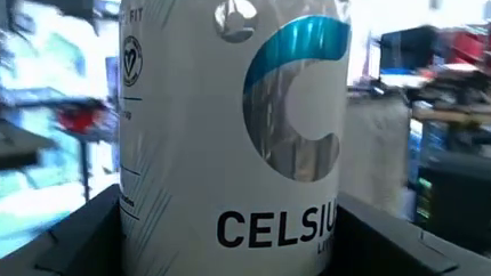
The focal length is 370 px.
In camera coordinates, the canned beverage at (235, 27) has a depth of 6.6 cm.
The gripper's vertical error to the canned beverage, expressed in its own frame, is 5.0 cm up.
